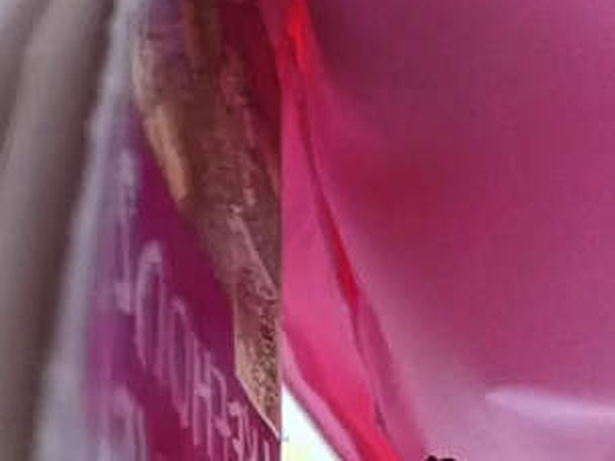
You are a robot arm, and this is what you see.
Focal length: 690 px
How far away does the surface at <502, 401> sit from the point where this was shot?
11.4 cm
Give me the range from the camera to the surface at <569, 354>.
9.8 cm
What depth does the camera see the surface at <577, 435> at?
10.2 cm
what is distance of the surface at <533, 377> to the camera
10.5 cm
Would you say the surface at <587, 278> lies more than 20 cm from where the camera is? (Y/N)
N
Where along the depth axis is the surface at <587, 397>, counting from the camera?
9.6 cm
